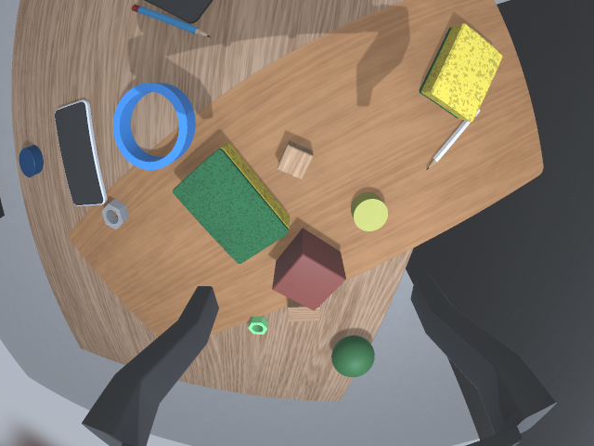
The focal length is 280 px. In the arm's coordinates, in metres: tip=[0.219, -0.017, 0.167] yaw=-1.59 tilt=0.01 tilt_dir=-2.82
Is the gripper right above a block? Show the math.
Block: at (295, 160)
Spot straight below the gripper: (307, 179)
Offset right in the picture ≈ -0.011 m
Offset up in the picture ≈ 0.030 m
Picture right, in the arm's axes = (cos(yaw), sin(yaw)) = (cos(-1.59), sin(-1.59)) = (-0.019, -1.000)
Picture up, in the arm's axes = (-sin(yaw), cos(yaw)) = (1.000, -0.019)
Move = offset right × picture right + offset up × picture up = -0.011 × (-0.019, -1.000) + 0.030 × (1.000, -0.019) = (0.030, 0.010) m
Target = tip + move = (0.219, -0.017) + (0.030, 0.010) = (0.249, -0.007) m
Length of the move = √(0.030² + 0.010²) = 0.032 m
Lined up (within 0.02 m)? 0.032 ≥ 0.02, so no
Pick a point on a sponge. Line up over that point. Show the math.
Sponge: at (233, 204)
Spot straight below the gripper: (307, 179)
Offset right in the picture ≈ -0.077 m
Offset up in the picture ≈ -0.008 m
Picture right, in the arm's axes = (cos(yaw), sin(yaw)) = (cos(-1.59), sin(-1.59)) = (-0.019, -1.000)
Picture up, in the arm's axes = (-sin(yaw), cos(yaw)) = (1.000, -0.019)
Move = offset right × picture right + offset up × picture up = -0.077 × (-0.019, -1.000) + (-0.008) × (1.000, -0.019) = (-0.007, 0.077) m
Target = tip + move = (0.219, -0.017) + (-0.007, 0.077) = (0.212, 0.060) m
Length of the move = √((-0.007)² + 0.077²) = 0.077 m
Lined up before the move (within 0.02 m)? 0.077 ≥ 0.02, so no
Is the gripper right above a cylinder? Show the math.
Cylinder: at (368, 211)
Spot straight below the gripper: (307, 179)
Offset right in the picture ≈ 0.064 m
Offset up in the picture ≈ -0.032 m
Picture right, in the arm's axes = (cos(yaw), sin(yaw)) = (cos(-1.59), sin(-1.59)) = (-0.019, -1.000)
Picture up, in the arm's axes = (-sin(yaw), cos(yaw)) = (1.000, -0.019)
Move = offset right × picture right + offset up × picture up = 0.064 × (-0.019, -1.000) + (-0.032) × (1.000, -0.019) = (-0.033, -0.063) m
Target = tip + move = (0.219, -0.017) + (-0.033, -0.063) = (0.186, -0.080) m
Length of the move = √((-0.033)² + (-0.063)²) = 0.071 m
Lined up (within 0.02 m)? 0.071 ≥ 0.02, so no
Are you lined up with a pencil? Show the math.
Pencil: at (449, 142)
Spot straight below the gripper: (307, 179)
Offset right in the picture ≈ 0.160 m
Offset up in the picture ≈ 0.041 m
Picture right, in the arm's axes = (cos(yaw), sin(yaw)) = (cos(-1.59), sin(-1.59)) = (-0.019, -1.000)
Picture up, in the arm's axes = (-sin(yaw), cos(yaw)) = (1.000, -0.019)
Move = offset right × picture right + offset up × picture up = 0.160 × (-0.019, -1.000) + 0.041 × (1.000, -0.019) = (0.038, -0.161) m
Target = tip + move = (0.219, -0.017) + (0.038, -0.161) = (0.257, -0.178) m
Length of the move = √(0.038² + (-0.161)²) = 0.165 m
Lined up (within 0.02 m)? 0.165 ≥ 0.02, so no
